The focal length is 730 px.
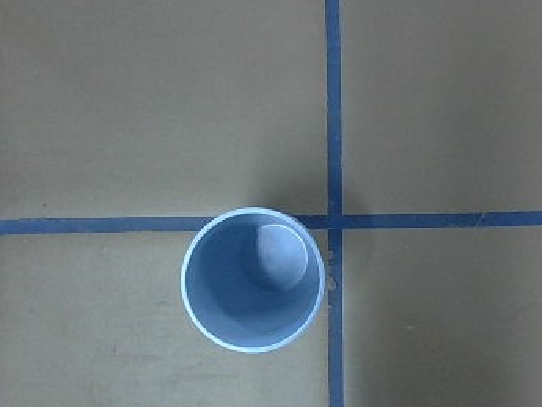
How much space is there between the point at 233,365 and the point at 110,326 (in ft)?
0.29

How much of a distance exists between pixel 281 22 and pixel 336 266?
170 mm

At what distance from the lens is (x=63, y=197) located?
1.690ft

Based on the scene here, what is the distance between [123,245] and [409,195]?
0.653 ft

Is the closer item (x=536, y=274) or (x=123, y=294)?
(x=536, y=274)

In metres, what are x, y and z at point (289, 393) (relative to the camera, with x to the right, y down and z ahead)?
(0.013, 0.131, 0.506)

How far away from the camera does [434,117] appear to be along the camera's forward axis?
0.49 meters

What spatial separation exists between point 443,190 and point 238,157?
0.14m

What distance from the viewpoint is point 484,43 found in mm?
480

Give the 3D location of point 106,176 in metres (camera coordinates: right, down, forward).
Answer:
(-0.112, -0.018, 0.512)

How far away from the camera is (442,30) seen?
1.585ft

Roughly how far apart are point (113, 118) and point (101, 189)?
1.93 inches

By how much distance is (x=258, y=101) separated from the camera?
0.50 metres

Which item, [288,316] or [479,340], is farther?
[479,340]

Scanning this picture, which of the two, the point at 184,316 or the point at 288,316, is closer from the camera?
the point at 288,316

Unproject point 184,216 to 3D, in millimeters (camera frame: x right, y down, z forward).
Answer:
(-59, 9, 508)

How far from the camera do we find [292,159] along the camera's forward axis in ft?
1.64

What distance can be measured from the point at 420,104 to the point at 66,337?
11.43 inches

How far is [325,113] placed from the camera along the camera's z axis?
49.4 centimetres

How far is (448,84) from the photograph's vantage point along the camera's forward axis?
19.07 inches

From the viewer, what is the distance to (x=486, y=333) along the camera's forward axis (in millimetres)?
489
